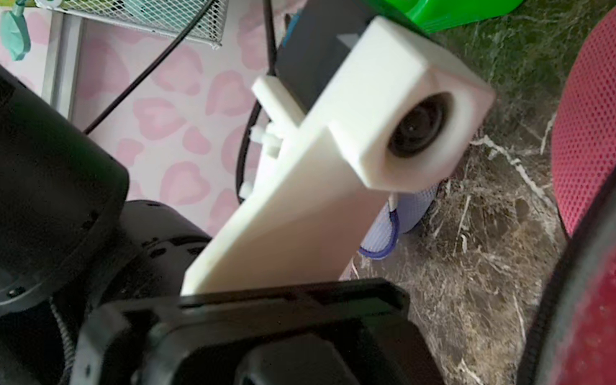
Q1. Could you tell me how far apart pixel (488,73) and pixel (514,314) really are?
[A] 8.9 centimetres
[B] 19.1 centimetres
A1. B

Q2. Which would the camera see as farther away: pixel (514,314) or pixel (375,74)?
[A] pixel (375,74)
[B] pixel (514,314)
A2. B

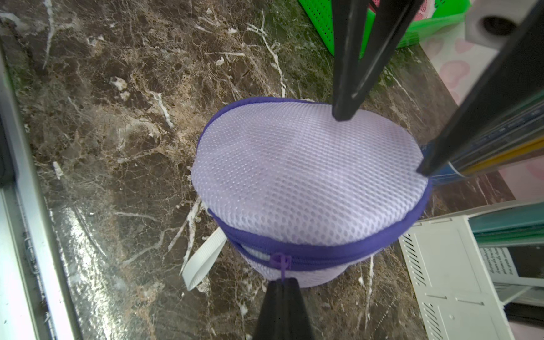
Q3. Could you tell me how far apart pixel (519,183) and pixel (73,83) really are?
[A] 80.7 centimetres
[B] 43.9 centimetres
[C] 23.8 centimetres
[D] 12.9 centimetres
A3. A

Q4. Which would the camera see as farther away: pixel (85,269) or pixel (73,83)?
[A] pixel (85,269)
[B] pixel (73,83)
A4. B

